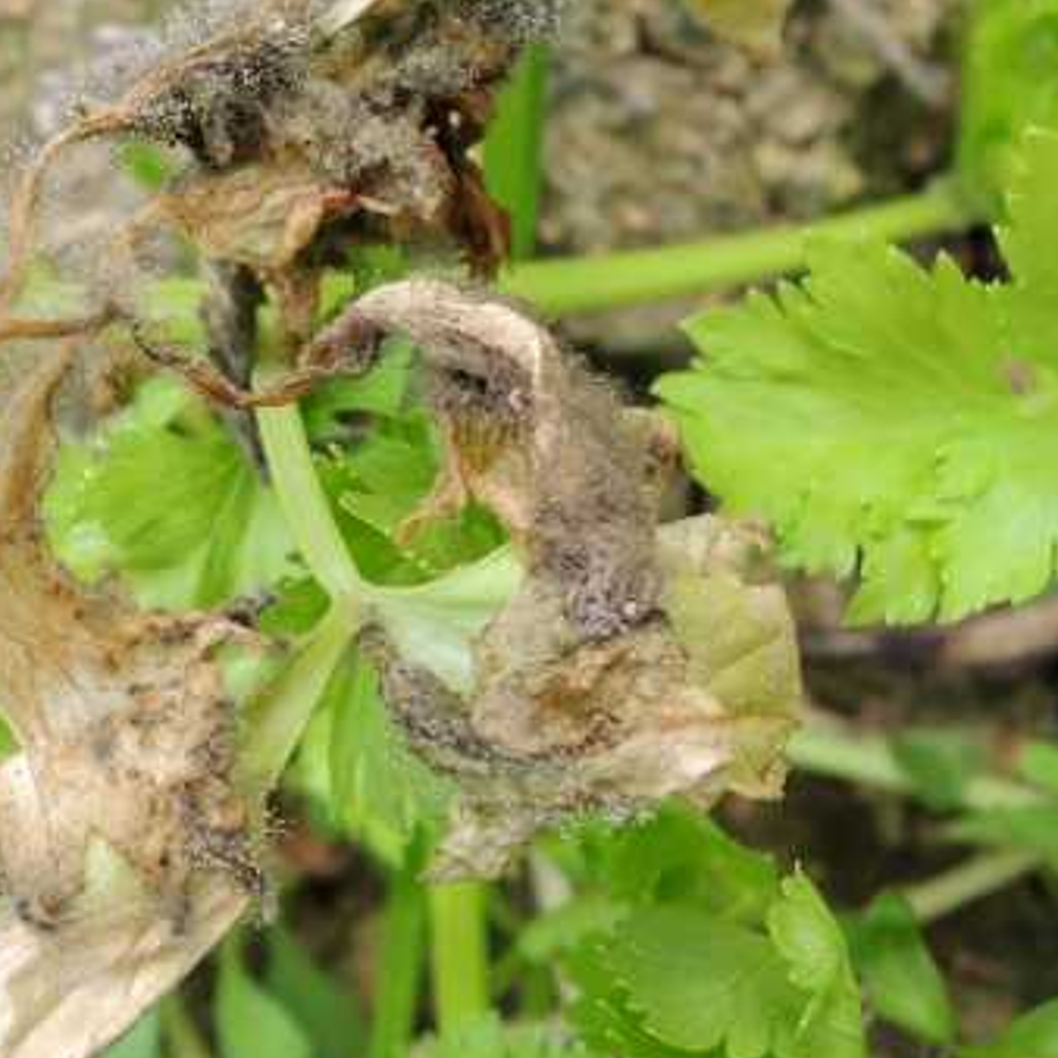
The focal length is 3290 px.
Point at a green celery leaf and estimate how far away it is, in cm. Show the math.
Position in the image: (843, 411)
Opposite edges: (827, 571), (862, 242)
Span in the image = sqrt((862 - 827)^2 + (571 - 242)^2) = 331 px
True span: about 2.7 cm
Depth = focal length * true span / span in the image = 3290 * 2.7 / 331 = 26.8 cm
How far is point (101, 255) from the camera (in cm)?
23.7
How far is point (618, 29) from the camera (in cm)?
36.9
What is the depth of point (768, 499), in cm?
26.8
